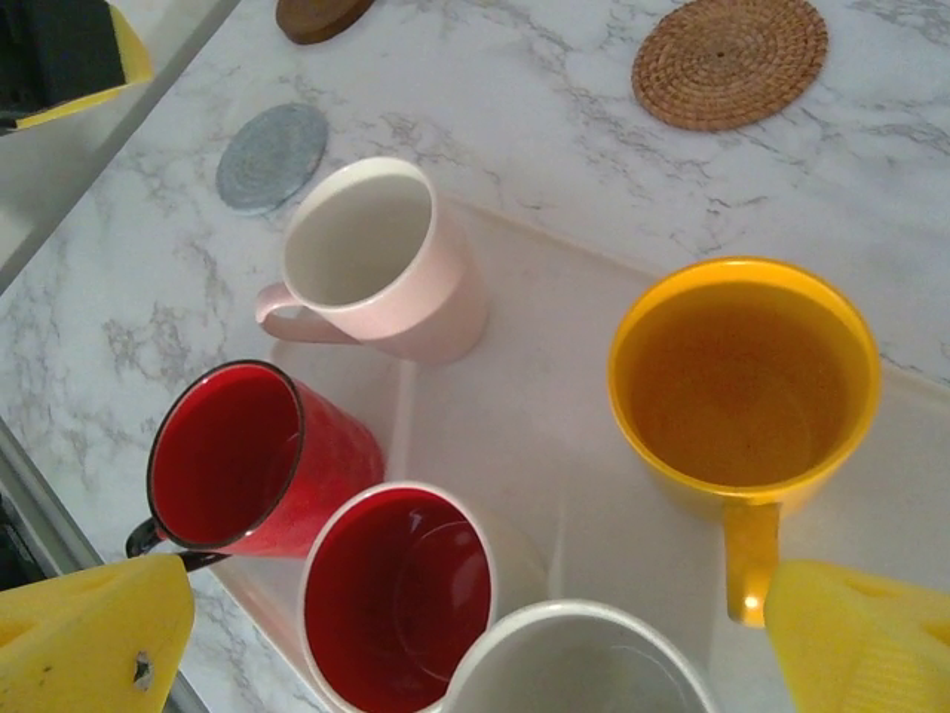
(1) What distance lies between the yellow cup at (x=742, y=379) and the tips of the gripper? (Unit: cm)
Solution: 21.6cm
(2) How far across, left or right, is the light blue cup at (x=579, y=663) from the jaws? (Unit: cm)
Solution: right by 4.3cm
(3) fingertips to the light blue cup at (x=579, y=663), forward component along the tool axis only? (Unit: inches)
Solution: 4.0in
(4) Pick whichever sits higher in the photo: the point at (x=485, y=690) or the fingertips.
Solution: the fingertips
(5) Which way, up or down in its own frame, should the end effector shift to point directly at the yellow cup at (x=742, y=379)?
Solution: down
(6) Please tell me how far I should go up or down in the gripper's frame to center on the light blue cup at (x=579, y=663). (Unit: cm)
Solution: down by 14.9cm
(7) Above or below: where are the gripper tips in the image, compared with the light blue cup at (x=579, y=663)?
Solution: above
